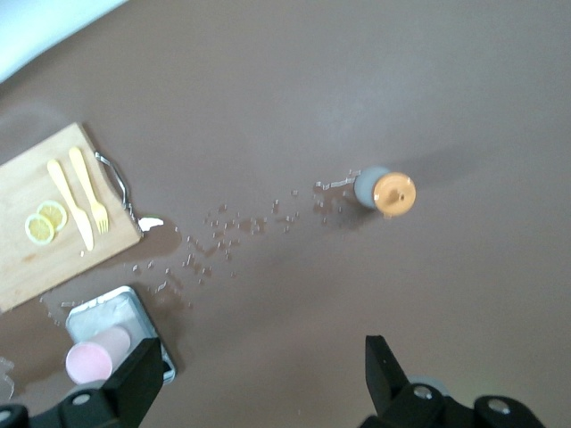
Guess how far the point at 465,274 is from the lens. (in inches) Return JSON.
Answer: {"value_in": 23.8}
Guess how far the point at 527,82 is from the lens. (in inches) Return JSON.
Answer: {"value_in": 21.7}
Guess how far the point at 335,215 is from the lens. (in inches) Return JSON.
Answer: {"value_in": 24.0}
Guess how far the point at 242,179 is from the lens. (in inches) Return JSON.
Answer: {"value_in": 24.3}
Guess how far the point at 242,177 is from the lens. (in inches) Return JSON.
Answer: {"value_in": 24.2}
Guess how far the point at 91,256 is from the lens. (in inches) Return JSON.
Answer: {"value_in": 25.3}
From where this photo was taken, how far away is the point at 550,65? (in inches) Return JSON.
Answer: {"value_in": 21.4}
